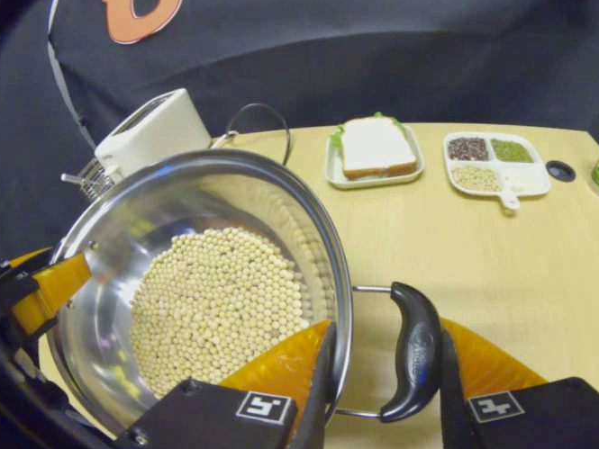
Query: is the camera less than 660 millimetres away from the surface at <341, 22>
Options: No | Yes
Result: Yes
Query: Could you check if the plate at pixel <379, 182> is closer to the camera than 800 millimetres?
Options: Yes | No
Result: Yes
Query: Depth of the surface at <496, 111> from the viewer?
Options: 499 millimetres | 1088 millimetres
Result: 499 millimetres
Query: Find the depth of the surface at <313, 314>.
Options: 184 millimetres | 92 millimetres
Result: 184 millimetres
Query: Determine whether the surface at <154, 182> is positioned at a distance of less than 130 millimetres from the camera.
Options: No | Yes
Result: No
